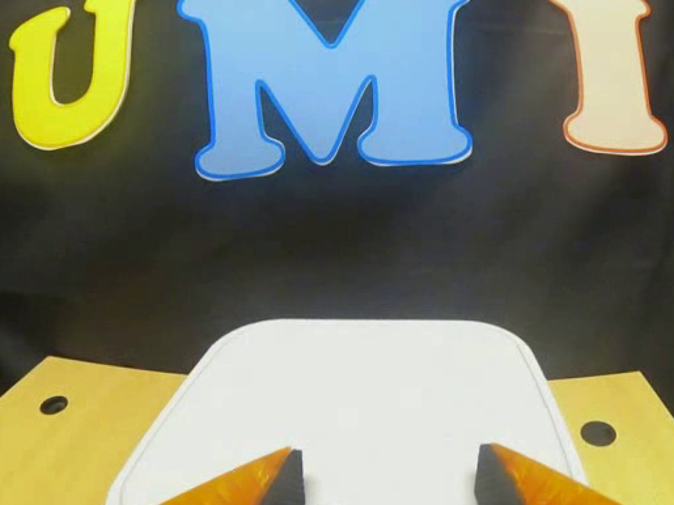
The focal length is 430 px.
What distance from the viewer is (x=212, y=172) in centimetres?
50.2

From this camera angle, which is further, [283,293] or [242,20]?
[283,293]

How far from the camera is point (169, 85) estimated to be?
0.466m

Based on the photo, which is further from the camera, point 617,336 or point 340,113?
point 617,336

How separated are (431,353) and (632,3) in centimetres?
60.0

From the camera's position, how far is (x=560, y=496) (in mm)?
93

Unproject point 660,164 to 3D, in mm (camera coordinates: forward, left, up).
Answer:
(450, -447, 154)

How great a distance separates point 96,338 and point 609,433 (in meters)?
0.826

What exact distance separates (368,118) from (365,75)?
2.33 inches

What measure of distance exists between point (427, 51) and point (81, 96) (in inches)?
18.47

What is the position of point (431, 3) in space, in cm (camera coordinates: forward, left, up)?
(40.7, -9.8, 33.9)

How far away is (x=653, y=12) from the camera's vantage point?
0.370 meters

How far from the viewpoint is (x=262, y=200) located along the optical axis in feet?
1.684

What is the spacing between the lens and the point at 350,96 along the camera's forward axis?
454 mm

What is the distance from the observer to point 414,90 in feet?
1.471

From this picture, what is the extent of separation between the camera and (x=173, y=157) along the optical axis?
1.644ft

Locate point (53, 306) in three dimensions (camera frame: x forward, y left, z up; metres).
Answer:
(0.611, 0.507, -0.094)

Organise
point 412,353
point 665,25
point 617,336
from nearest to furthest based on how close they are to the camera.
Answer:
point 412,353 < point 665,25 < point 617,336

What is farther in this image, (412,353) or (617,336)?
(617,336)

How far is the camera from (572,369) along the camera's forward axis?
1.919 feet

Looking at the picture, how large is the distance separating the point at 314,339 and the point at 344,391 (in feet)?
0.207

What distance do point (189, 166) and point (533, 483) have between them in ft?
1.691

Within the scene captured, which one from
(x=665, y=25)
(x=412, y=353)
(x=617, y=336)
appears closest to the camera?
(x=412, y=353)
